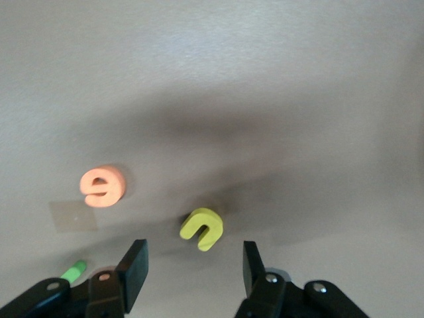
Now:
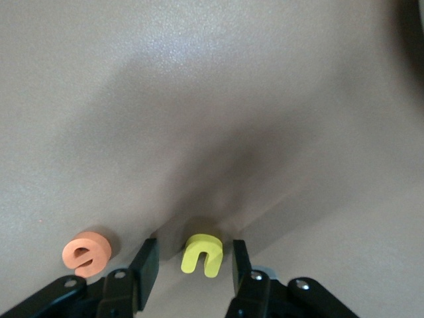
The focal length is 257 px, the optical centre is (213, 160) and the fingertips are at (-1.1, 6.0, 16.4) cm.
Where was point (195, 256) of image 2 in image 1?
[196, 227]
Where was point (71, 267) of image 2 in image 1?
[85, 192]
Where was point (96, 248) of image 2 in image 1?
[113, 184]
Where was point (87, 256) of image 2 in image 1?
[102, 188]
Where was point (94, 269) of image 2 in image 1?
[104, 202]
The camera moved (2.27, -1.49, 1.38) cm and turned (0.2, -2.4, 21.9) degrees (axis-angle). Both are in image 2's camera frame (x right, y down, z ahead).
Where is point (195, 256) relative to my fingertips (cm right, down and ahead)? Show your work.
Same point in image 1: (196, 227)
Lens distortion: small
With the camera's turn undone = (196, 227) rotated by (-0.2, 2.4, -21.9) degrees = (233, 227)
Shift in x = 233 - 195 = 38 px
Pixels from centre = 233 - 213 = 20 px
Depth = (focal length · move right - pixels from centre · move ahead) / shift = (257 · 2.27 - 20 · 1.38) / 38 = (583.39 - 27.6) / 38 = 555.79 / 38 = 14.6 cm
Right of the camera = (x - centre x) · depth / focal length = (195 - 213) · 14.6 / 257 = -1.0 cm
Down from the camera = (y - centre y) · depth / focal length = (256 - 160) · 14.6 / 257 = 5.5 cm
From the fingertips = (right, down, depth) - fingertips = (-1.0, 5.5, 14.6) - (-1.1, 6.0, 16.4) = (0.1, -0.5, -1.8) cm
Between the fingers? yes
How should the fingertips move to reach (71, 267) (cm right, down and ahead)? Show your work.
Same point in image 1: (85, 192)
Lens distortion: small
With the camera's turn undone = (85, 192) rotated by (-0.2, 2.4, -21.9) degrees = (119, 235)
Shift in x = 119 - 71 = 48 px
Pixels from centre = 119 - 213 = -94 px
Depth = (focal length · move right - pixels from centre · move ahead) / shift = (257 · 2.27 - (-94) · 1.38) / 48 = (583.39 - (-129.72)) / 48 = 713.11 / 48 = 14.9 cm
Right of the camera = (x - centre x) · depth / focal length = (71 - 213) · 14.9 / 257 = -8.2 cm
Down from the camera = (y - centre y) · depth / focal length = (267 - 160) · 14.9 / 257 = 6.2 cm
From the fingertips = (right, down, depth) - fingertips = (-8.2, 6.2, 14.9) - (-1.1, 6.0, 16.4) = (-7.1, 0.2, -1.5) cm
Between the fingers? no
